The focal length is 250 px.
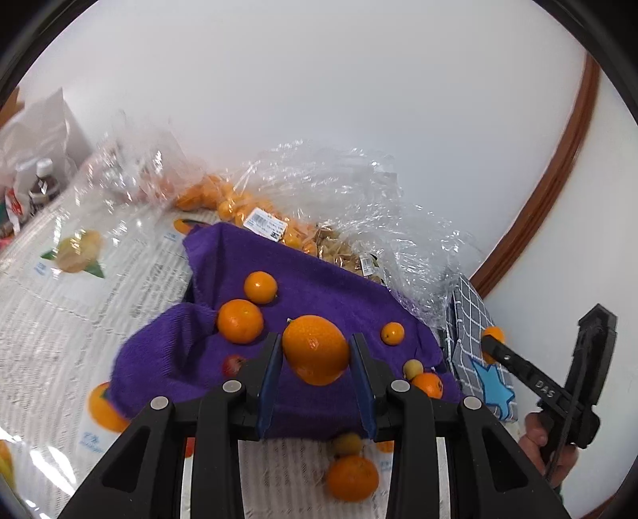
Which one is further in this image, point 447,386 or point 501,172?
point 501,172

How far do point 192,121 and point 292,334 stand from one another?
41.7 cm

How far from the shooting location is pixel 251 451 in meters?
0.144

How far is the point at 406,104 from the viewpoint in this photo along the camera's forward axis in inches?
13.89

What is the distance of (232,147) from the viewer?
368 mm

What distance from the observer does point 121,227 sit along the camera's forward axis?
0.197 meters

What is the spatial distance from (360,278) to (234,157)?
29.7cm

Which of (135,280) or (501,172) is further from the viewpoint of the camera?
(501,172)

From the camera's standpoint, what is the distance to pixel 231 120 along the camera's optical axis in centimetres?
34.0

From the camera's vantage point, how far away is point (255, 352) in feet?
0.689

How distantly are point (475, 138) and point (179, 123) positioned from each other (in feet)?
1.985

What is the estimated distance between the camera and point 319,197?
394mm

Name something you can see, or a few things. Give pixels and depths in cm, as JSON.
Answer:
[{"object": "purple towel", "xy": [319, 279], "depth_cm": 32.9}]

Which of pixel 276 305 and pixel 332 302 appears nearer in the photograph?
pixel 276 305

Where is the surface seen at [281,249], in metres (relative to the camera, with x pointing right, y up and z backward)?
(-0.042, 0.035, -0.303)

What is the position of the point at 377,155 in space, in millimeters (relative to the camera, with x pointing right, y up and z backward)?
(89, 176, -316)

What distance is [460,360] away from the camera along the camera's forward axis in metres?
0.359

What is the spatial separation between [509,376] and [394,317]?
0.346m
